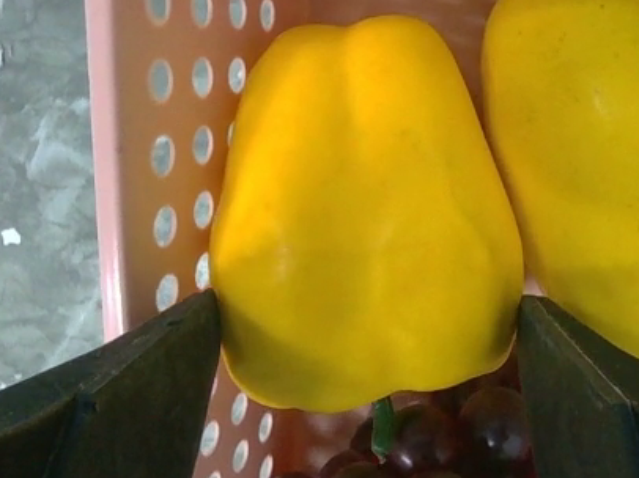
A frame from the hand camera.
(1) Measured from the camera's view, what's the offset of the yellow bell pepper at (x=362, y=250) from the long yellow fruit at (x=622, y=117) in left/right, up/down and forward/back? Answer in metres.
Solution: Left 0.050 m / down 0.026 m / forward 0.007 m.
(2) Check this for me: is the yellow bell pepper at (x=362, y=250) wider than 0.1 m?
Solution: No.
